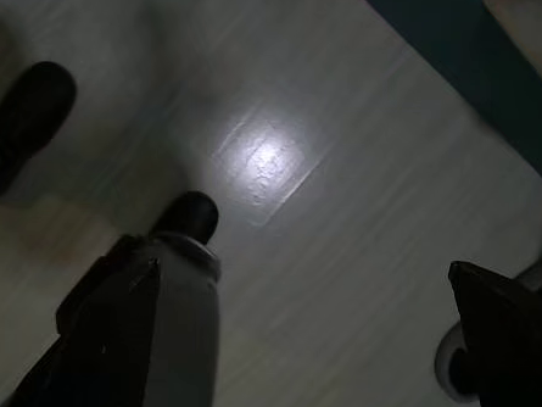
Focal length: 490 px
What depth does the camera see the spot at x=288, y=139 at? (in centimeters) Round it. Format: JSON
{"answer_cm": 62}

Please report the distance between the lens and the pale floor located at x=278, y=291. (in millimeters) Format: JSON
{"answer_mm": 652}

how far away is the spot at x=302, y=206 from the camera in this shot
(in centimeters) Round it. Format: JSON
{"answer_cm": 63}

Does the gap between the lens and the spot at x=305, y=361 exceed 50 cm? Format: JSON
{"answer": true}

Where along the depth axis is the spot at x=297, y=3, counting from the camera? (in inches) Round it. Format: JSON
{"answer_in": 23}

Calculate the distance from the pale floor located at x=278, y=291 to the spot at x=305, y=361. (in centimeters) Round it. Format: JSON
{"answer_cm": 11}

